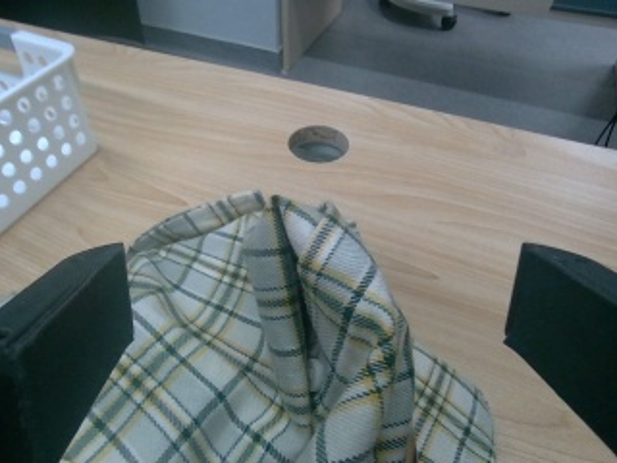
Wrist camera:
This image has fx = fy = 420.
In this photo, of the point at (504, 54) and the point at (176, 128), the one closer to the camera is the point at (176, 128).
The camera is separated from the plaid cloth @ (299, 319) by 0.126 m.
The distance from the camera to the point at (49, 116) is 0.276 m.
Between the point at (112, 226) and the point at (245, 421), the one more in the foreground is the point at (245, 421).
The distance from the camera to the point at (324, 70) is 1.618 m.
